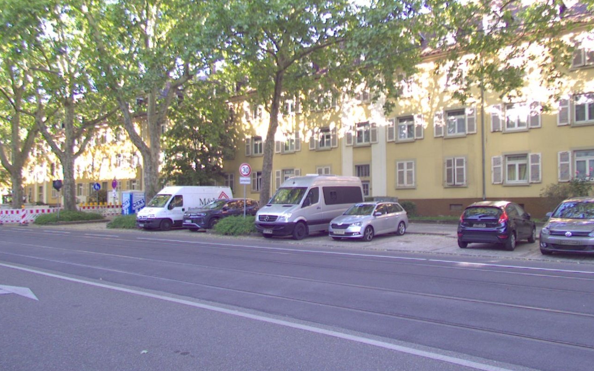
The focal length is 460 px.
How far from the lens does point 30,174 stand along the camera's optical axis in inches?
2680

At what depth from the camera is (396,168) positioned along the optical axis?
30.4 meters

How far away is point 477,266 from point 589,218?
447 cm

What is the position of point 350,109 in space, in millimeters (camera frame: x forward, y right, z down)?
(32834, 3813, -5202)

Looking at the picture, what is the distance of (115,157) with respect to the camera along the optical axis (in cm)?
5289

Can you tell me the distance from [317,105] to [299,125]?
7.79 metres

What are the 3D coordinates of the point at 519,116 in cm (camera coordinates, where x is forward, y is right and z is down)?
(2604, 1269, -380)

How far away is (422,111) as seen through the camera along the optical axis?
1156 inches

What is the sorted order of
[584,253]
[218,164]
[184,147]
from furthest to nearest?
[218,164] > [184,147] > [584,253]

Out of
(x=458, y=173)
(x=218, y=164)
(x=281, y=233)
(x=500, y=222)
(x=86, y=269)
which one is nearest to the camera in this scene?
(x=86, y=269)

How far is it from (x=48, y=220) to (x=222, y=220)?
1717cm

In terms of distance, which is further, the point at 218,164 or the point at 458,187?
the point at 218,164

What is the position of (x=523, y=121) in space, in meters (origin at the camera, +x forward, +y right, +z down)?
(25.90, 12.86, -3.53)

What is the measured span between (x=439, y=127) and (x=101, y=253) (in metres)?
21.6

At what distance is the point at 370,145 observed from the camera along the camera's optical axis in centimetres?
3168

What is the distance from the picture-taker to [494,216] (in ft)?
45.5

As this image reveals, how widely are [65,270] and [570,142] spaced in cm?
2403

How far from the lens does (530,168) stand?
82.2 ft

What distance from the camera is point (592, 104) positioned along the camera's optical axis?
23.7 m

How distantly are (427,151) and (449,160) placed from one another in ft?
5.18

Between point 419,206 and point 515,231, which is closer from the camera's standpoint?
point 515,231

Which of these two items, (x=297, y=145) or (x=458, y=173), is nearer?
(x=458, y=173)

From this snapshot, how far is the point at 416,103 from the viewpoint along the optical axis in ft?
97.3
